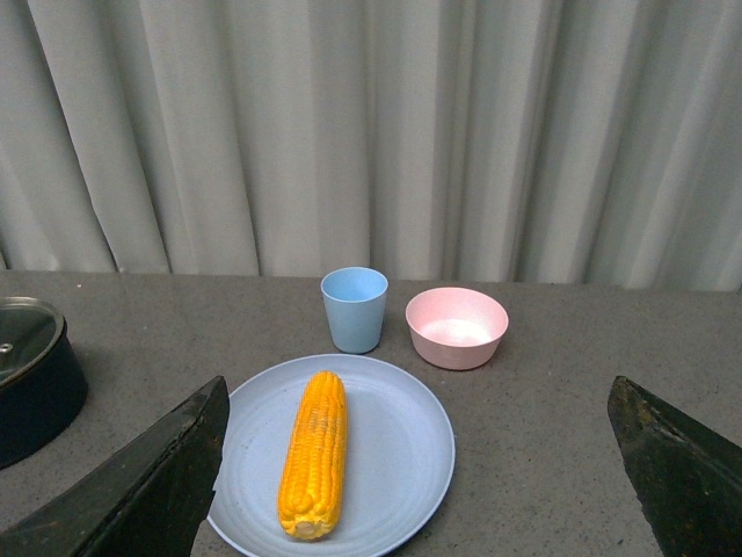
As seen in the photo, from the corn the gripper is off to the right.
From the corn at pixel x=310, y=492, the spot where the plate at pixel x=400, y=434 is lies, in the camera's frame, 73 millimetres right, 9 millimetres up and 104 millimetres forward.
